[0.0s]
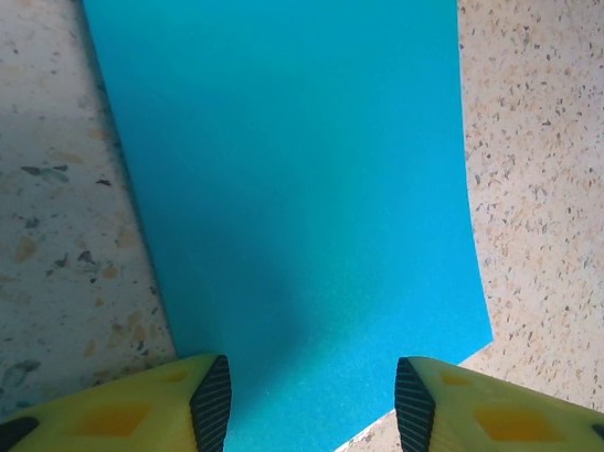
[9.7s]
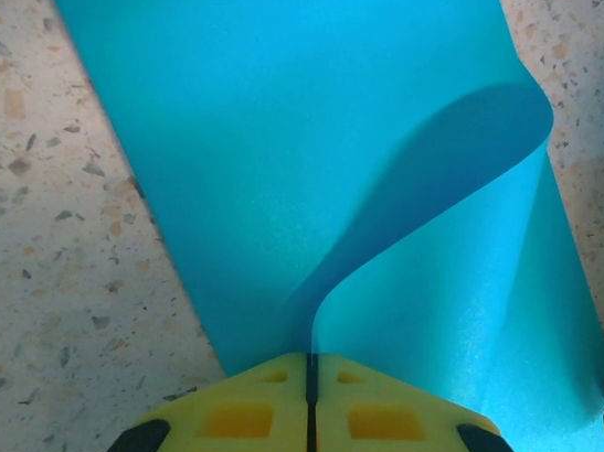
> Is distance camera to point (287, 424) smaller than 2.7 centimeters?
Nope.
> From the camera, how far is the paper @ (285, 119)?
Approximately 9.1 centimeters.
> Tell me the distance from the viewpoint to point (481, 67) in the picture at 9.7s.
Point (481, 67) in the picture at 9.7s sits about 10.3 centimeters away.
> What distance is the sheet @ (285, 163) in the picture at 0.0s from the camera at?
It's about 9.9 centimeters away.
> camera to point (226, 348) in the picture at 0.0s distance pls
About 9.6 centimeters from the camera.
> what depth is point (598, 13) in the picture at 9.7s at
The depth is 11.2 centimeters.
